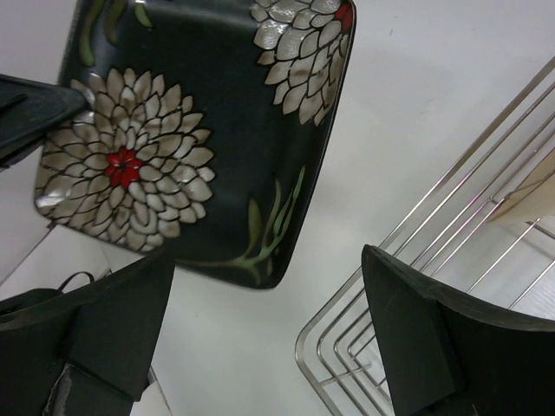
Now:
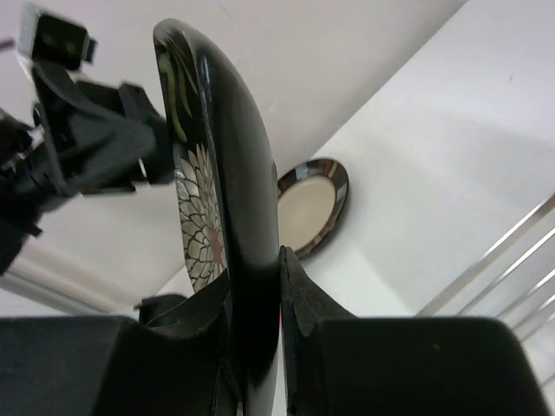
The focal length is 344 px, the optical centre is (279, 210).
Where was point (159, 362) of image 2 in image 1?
on the gripper
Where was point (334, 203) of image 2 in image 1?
hidden
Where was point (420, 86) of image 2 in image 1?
hidden
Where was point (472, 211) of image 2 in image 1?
[362, 174]
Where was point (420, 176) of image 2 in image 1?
hidden
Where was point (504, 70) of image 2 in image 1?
[388, 24]
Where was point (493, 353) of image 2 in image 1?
on the gripper
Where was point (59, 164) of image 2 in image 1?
out of view
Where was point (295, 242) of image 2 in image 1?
hidden
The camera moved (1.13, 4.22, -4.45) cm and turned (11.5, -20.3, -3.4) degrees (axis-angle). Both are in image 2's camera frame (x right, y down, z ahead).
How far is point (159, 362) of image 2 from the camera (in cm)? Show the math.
Same point in image 1: it moves with the camera, so can't triangulate
Depth by eye ≈ 4.3 cm
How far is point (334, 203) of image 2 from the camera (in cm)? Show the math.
Same point in image 1: hidden, so can't triangulate
Depth by eye ≈ 54.7 cm
